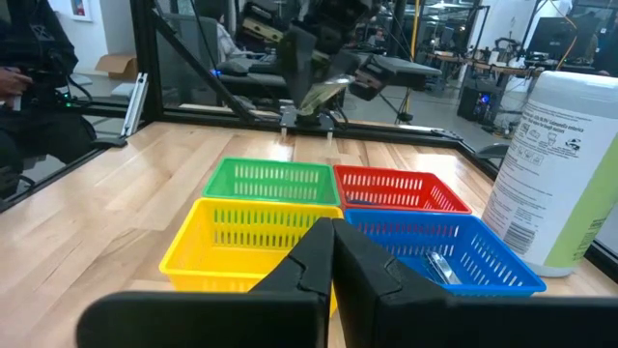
Measured from the fingertips in the gripper frame, the blue tray located at (412, 233) lies eleven centimetres to the right, thirteen centimetres down and twenty-one centimetres forward.
Measured from the fingertips in the gripper frame, the yellow tray located at (238, 235) lies eight centimetres to the left, twelve centimetres down and twenty centimetres forward.
The side offset from the fingertips to the green tray located at (245, 179) works out to ten centimetres to the left.
Along the gripper's pointing direction, the green tray located at (245, 179) lies ahead of the fingertips by thirty-one centimetres.
